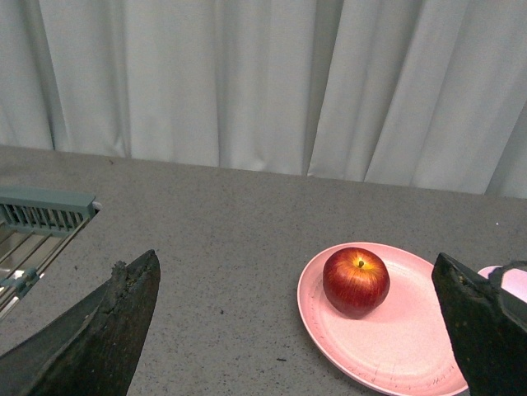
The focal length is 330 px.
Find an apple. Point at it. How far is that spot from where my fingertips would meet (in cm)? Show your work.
Where the fingertips would meet: pixel (295, 263), depth ≈ 10.2 cm
Apple: pixel (356, 278), depth ≈ 38.2 cm
Ahead = object depth - fingertip depth = 38.2 - 10.2 = 28.0 cm
Right of the fingertips ≈ 9.9 cm
Down from the fingertips ≈ 6.8 cm
Straight-line distance = √(ahead² + right² + down²) = √(28.0² + 9.9² + 6.8²) = 30.5 cm
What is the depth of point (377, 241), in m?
0.559
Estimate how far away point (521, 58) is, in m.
0.560
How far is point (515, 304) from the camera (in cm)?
7.4
